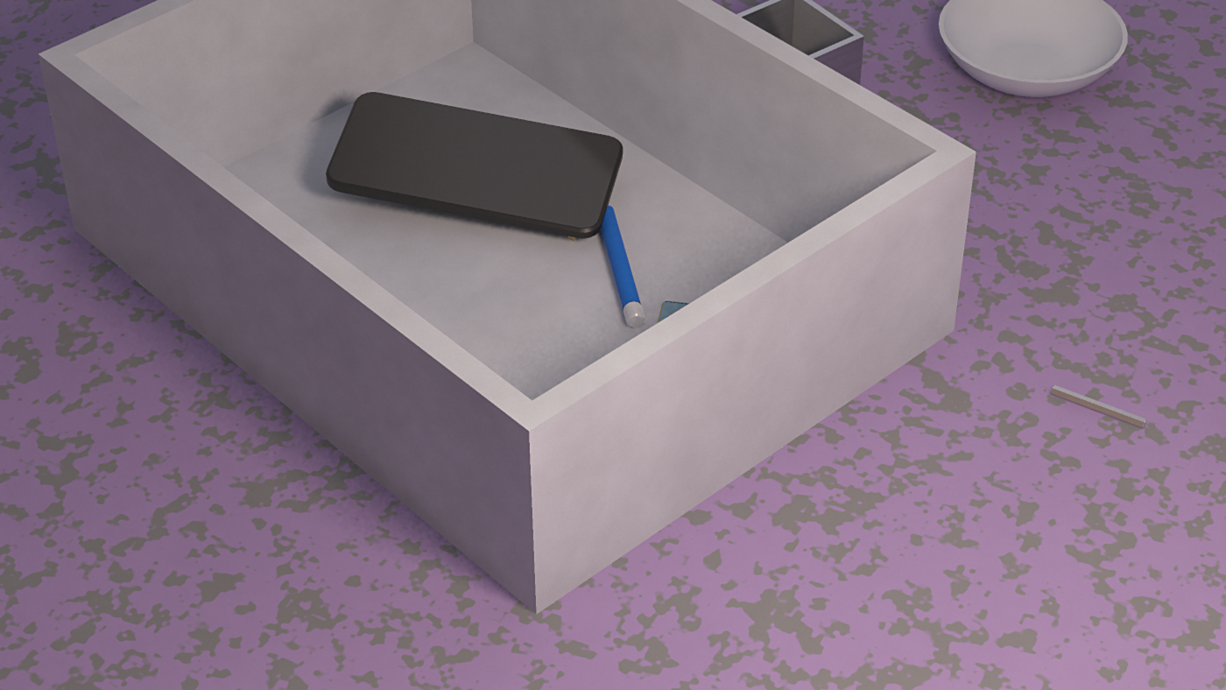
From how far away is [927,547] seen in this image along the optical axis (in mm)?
1119

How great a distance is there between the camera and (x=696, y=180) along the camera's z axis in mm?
1331

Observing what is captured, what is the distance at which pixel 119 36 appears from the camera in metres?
1.243

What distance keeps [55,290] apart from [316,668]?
0.322 meters

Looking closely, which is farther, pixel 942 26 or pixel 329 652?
pixel 942 26

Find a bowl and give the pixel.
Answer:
(1033, 43)

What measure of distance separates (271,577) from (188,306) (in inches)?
7.68

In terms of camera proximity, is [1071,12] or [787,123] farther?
[1071,12]

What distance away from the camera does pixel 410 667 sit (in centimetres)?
106.3

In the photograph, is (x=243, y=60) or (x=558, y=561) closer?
(x=558, y=561)

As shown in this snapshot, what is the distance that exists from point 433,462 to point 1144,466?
360 mm

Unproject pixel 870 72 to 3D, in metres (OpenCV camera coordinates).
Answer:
(0.159, -0.169, 1.421)

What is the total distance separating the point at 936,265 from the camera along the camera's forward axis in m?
1.190

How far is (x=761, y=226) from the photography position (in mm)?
1303

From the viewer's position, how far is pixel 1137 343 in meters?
1.230

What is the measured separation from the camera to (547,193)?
4.245 ft

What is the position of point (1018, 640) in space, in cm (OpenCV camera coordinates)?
(19.0, 13.8, 107.4)

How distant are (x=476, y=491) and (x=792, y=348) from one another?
17.5cm
